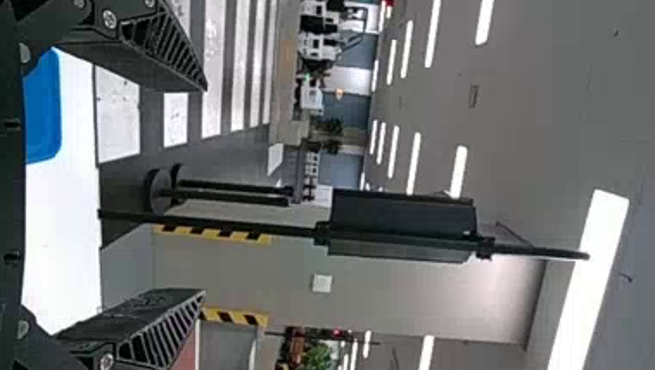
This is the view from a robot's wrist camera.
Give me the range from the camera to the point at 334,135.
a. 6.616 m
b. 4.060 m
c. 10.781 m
c.

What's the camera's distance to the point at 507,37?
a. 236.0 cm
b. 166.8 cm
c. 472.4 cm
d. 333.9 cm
d.

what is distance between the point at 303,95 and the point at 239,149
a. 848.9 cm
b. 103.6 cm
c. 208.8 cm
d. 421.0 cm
d.

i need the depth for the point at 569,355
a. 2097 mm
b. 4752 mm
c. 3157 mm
a.

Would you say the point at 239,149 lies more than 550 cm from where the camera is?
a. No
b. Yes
a.

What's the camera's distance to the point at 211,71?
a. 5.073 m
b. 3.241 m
b.

